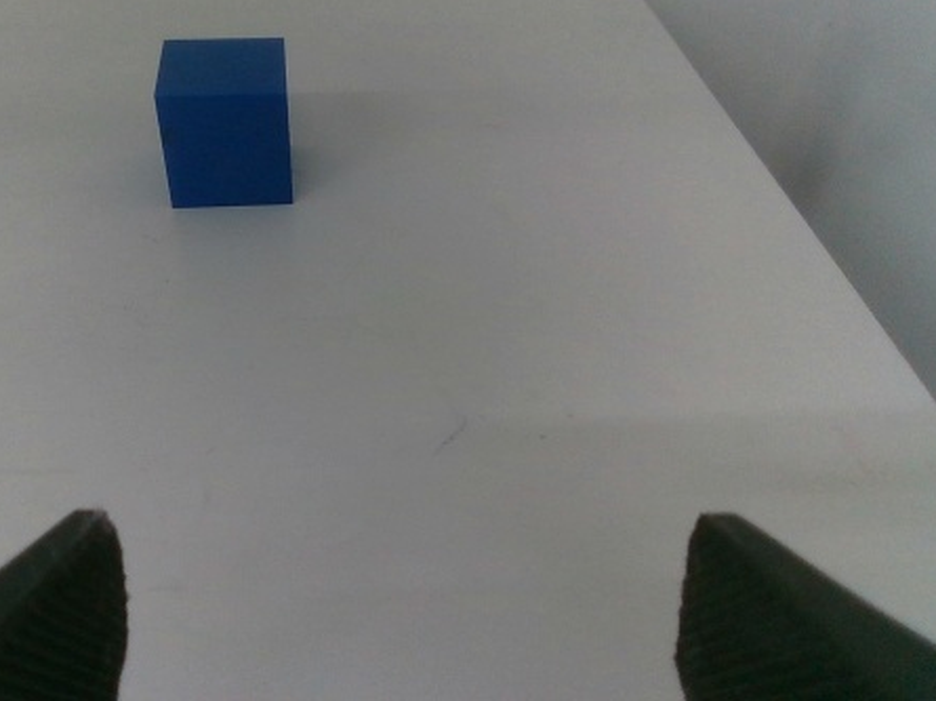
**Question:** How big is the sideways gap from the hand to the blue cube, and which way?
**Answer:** left by 5.8 cm

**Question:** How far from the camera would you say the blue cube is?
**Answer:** approximately 37.0 cm

